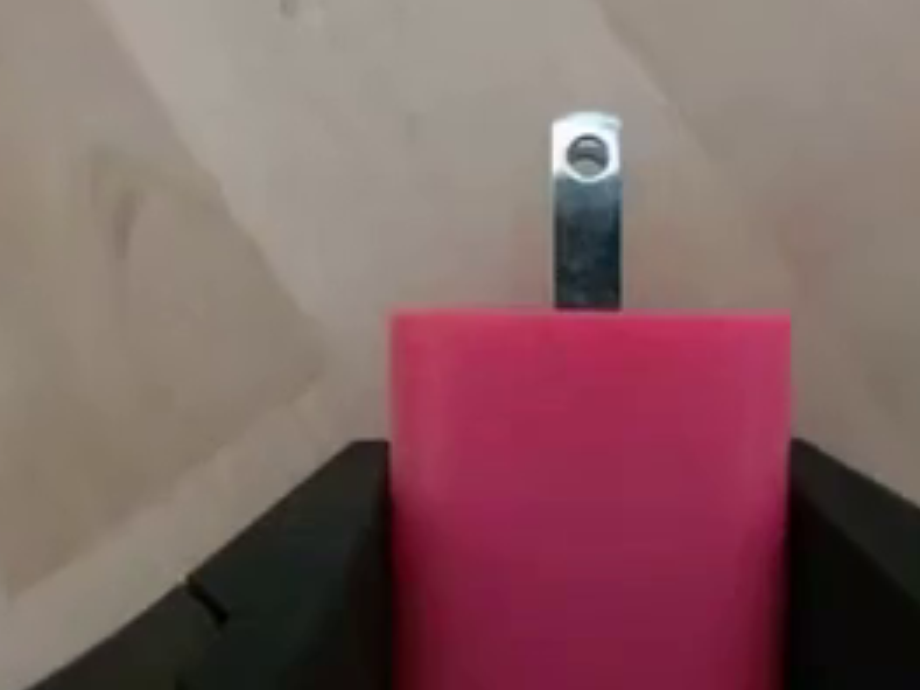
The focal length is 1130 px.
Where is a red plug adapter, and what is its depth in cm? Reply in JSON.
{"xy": [589, 422], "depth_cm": 8.8}
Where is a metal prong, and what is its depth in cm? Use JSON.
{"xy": [582, 201], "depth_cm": 10.0}
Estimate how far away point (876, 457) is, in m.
0.12
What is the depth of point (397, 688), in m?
0.09
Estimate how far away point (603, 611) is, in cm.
8.7
